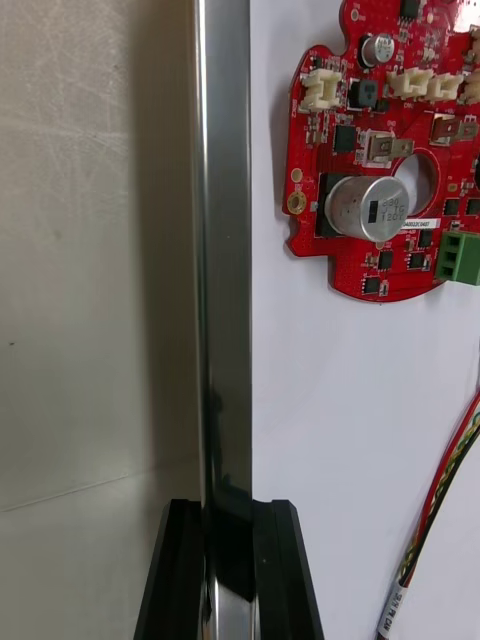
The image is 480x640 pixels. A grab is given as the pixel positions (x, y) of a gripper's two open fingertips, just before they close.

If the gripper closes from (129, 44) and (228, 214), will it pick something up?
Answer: No

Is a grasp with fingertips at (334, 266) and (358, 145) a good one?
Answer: Yes

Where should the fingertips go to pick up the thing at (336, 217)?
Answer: [[354, 276], [360, 136]]

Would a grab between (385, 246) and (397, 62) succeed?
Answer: No

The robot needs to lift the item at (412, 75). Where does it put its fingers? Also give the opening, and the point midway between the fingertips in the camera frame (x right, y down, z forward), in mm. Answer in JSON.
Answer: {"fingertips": [[413, 139], [425, 37]], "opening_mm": 29, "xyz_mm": [59, -73, 124]}

